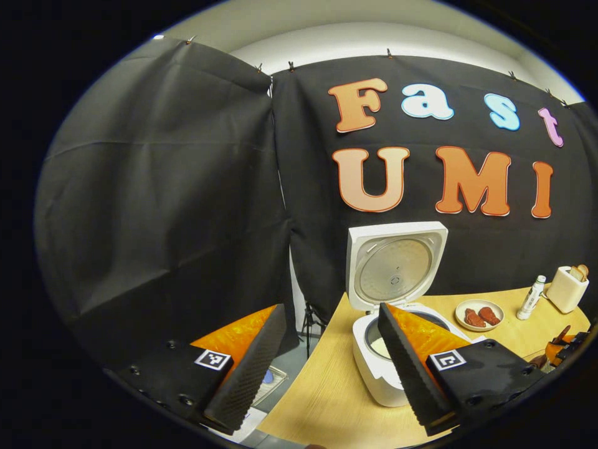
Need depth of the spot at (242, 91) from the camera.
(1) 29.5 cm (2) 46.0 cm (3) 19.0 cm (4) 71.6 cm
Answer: 4
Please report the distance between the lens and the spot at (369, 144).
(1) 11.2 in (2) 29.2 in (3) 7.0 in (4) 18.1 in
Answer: 2
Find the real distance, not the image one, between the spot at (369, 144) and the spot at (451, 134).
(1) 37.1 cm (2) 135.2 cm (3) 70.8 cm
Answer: 1
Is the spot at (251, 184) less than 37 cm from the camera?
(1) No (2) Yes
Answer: 1
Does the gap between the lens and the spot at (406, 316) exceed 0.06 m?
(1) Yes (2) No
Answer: 1
